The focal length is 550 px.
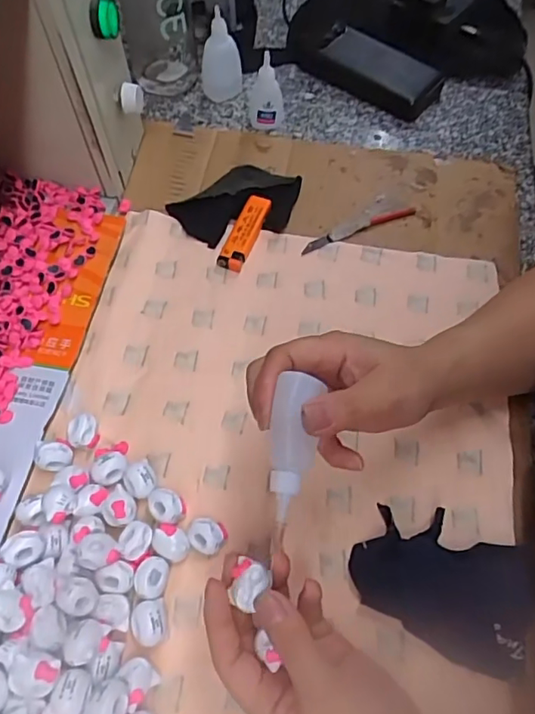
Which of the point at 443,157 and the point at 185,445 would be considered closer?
the point at 185,445

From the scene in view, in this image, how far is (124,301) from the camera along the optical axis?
0.47 m

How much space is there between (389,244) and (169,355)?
0.728ft

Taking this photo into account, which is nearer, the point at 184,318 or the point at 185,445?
the point at 185,445

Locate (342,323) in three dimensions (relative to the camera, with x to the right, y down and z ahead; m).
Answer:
(0.063, -0.028, 0.460)

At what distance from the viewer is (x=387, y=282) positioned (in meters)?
0.48

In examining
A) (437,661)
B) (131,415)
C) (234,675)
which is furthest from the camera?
(131,415)

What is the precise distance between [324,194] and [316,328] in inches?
5.81

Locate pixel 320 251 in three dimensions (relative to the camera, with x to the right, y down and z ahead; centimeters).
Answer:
(4.7, -9.4, 49.5)

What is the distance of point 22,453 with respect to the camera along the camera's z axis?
0.39 metres

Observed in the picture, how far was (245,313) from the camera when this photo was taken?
0.46 metres

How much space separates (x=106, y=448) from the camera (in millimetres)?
405

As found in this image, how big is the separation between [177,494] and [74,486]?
0.07 meters

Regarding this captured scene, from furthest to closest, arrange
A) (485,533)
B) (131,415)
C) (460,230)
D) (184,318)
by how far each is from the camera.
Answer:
(460,230), (184,318), (131,415), (485,533)

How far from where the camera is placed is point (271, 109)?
1.842 feet

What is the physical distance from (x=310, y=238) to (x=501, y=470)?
252 mm

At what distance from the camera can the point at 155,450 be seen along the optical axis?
40.5cm

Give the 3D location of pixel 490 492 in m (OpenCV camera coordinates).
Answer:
(0.159, 0.096, 0.390)

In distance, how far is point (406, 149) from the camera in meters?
0.57

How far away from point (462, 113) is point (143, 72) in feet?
1.14

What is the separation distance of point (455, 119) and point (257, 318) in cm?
32.6

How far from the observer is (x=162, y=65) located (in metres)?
0.59

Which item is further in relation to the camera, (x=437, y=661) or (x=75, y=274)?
(x=75, y=274)
